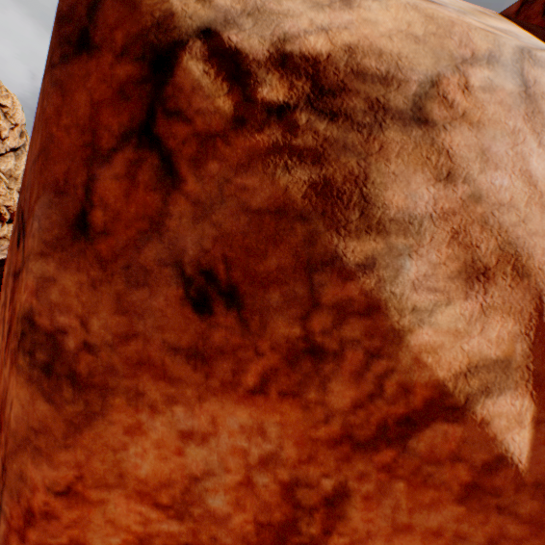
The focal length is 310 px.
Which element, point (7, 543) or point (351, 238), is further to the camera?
point (7, 543)

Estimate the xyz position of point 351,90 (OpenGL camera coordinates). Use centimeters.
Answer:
(53, 122, -202)

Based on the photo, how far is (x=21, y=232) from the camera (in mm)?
2938

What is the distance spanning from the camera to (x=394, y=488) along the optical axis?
222 cm

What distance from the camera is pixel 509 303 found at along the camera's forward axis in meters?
2.17

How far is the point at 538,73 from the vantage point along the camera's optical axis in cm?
238

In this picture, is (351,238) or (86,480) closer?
(351,238)

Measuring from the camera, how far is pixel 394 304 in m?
2.00

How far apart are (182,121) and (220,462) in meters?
2.38

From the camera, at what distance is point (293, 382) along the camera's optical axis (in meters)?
2.14

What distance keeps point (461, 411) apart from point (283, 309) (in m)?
1.33

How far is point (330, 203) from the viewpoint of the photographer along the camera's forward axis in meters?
1.95

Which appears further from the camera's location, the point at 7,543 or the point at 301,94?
the point at 7,543

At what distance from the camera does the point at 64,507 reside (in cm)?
251

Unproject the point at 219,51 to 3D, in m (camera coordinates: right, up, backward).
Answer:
(-0.33, 1.38, -1.87)

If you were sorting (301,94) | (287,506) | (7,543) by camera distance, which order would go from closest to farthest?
1. (301,94)
2. (287,506)
3. (7,543)

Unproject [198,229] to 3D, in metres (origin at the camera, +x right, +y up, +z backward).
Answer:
(-0.49, 0.28, -2.00)

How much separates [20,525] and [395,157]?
13.8 ft

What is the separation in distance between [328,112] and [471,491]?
2710 millimetres

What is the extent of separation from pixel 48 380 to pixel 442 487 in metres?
2.99

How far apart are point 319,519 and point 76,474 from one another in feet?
6.20

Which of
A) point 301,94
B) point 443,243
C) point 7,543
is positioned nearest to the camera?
point 301,94

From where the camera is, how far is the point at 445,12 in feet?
8.17
